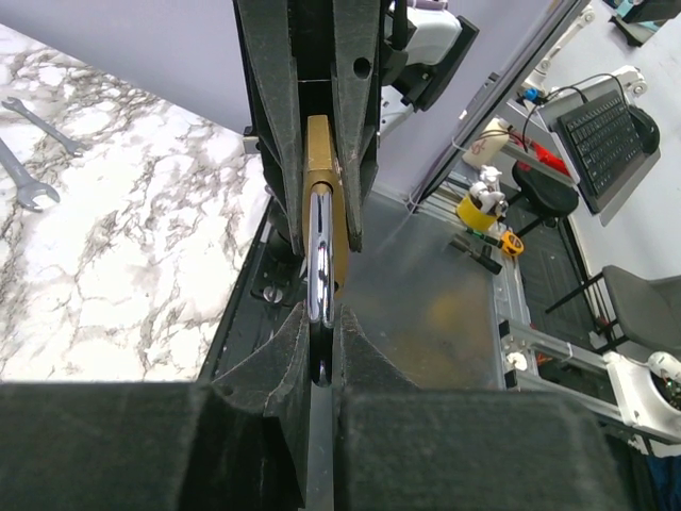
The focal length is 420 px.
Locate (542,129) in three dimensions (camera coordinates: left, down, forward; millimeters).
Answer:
(-362, -239, 753)

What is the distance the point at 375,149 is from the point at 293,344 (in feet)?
0.52

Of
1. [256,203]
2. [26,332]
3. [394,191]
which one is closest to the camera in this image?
[26,332]

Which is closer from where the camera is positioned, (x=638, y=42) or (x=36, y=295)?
(x=36, y=295)

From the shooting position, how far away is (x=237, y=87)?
0.81 m

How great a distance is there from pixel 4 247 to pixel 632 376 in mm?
1095

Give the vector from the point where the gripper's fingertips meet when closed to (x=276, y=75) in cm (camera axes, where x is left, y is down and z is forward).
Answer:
(2.3, -10.0, 3.4)

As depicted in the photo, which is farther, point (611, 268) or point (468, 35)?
point (611, 268)

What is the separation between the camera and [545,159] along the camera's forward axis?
1.35 m

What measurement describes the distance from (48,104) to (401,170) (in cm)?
66.1

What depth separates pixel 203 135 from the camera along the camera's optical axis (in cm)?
80.4

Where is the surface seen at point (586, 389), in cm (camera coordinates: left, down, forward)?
(-50.3, 26.5, 85.2)

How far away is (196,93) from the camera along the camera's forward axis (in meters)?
0.83

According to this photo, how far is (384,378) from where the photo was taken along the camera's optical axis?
0.268 feet

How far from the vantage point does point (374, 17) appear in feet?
0.59

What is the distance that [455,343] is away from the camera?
77.2 centimetres

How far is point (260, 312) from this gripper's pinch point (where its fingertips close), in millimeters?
509

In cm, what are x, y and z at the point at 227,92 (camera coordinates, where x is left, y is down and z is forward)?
(23.1, -33.5, 82.5)

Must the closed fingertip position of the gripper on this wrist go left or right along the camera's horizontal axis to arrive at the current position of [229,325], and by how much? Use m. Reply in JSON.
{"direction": "left", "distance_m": 0.160}

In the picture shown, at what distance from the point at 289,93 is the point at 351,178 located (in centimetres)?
4.6

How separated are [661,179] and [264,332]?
8.634 feet

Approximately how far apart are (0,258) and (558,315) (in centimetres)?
243.1

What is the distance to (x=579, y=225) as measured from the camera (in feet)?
9.29

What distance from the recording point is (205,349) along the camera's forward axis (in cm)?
57.1

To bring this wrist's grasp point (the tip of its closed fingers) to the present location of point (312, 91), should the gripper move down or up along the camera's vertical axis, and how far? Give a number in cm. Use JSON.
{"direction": "up", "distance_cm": 10.6}

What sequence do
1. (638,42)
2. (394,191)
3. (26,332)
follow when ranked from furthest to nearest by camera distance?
1. (638,42)
2. (394,191)
3. (26,332)

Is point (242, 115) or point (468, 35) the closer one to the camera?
point (468, 35)
